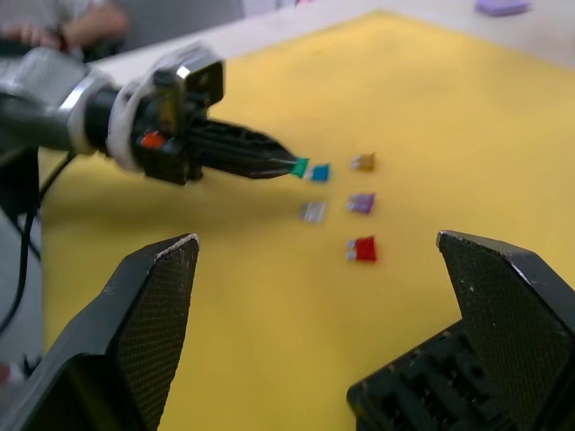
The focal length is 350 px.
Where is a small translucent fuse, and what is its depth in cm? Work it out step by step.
Pixel: (362, 247)
Endpoints: (348, 251), (376, 248)
Size in the image = sqrt((376 - 348)**2 + (251 - 248)**2) = 28 px
Physical size ~ 1.8 cm
Depth = focal length * physical size / size in the image = 350 * 1.8 / 28 = 22.5 cm
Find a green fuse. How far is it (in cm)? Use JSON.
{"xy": [300, 166], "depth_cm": 25.8}
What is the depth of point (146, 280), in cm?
6.8
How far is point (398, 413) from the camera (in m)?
0.147
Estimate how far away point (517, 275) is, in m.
0.069
